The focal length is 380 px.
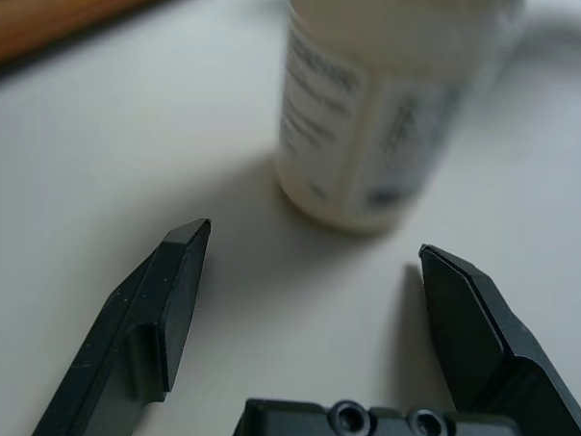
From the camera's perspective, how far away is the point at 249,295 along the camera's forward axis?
0.354 ft

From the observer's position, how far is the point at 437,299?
98 mm

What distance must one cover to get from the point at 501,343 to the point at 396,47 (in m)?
0.062

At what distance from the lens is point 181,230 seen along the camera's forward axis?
9.4 centimetres

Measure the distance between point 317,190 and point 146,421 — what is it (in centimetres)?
7.2

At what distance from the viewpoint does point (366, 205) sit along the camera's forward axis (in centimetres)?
11.1

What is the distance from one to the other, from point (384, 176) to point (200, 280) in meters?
0.059

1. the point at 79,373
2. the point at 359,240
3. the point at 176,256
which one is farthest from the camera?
the point at 359,240

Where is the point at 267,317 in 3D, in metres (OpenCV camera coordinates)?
(-0.006, 0.027, 0.104)

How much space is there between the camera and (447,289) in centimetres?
9.2

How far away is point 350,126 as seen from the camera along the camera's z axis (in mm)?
91

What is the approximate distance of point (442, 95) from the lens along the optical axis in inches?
3.33

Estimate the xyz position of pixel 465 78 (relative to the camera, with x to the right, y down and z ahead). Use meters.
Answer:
(0.039, -0.031, 0.083)

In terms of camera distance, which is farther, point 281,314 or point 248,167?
point 248,167

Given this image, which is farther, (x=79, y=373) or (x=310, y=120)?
(x=310, y=120)

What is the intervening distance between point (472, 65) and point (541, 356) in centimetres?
6.0

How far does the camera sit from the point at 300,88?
93 millimetres

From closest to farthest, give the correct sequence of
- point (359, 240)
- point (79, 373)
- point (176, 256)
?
1. point (79, 373)
2. point (176, 256)
3. point (359, 240)

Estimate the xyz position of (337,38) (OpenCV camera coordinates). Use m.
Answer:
(0.010, -0.038, 0.079)

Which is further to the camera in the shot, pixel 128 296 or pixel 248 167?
pixel 248 167

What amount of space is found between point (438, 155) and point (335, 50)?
0.043m

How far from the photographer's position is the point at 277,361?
0.318 feet
